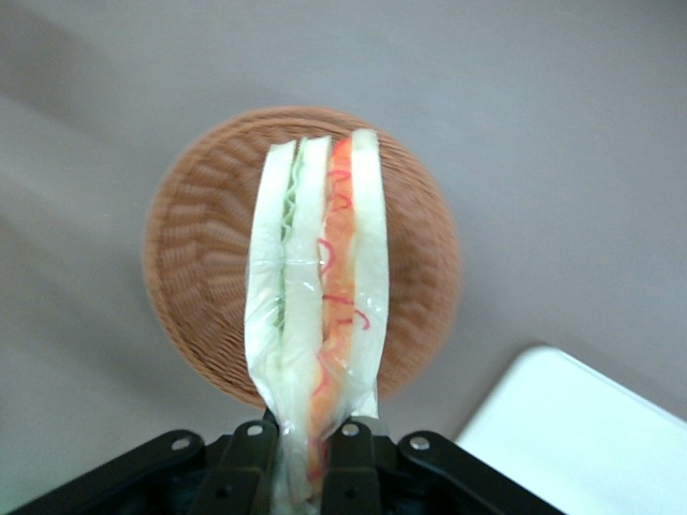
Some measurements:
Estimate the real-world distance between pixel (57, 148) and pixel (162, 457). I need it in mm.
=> 450
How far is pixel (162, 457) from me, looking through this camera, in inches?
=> 4.1
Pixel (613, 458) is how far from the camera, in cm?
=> 45.1
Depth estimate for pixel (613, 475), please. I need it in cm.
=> 45.5
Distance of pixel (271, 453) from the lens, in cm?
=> 10.8
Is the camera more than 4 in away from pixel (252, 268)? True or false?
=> true
